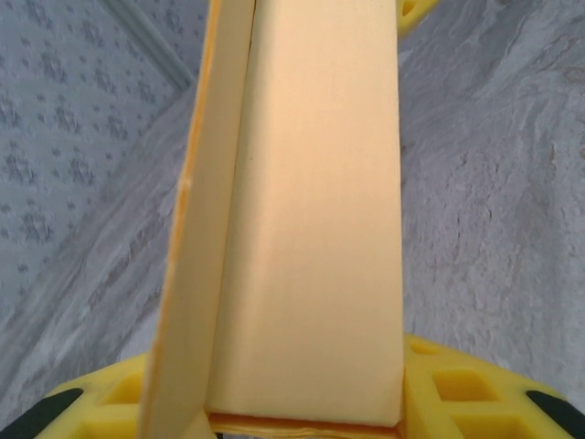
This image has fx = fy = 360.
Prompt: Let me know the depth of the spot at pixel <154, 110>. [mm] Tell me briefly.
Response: The estimated depth of the spot at pixel <154, 110> from the camera is 729 mm.

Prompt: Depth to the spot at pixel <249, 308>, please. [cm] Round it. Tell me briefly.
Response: The spot at pixel <249, 308> lies at roughly 7 cm from the camera.

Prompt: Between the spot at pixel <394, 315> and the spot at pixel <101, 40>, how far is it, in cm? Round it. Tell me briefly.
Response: Between the spot at pixel <101, 40> and the spot at pixel <394, 315>, the distance is 77 cm.

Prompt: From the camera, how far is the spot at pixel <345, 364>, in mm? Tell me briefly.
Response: The camera is separated from the spot at pixel <345, 364> by 68 mm.

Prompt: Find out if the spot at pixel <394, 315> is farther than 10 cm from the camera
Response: no

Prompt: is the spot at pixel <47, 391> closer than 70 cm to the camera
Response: yes

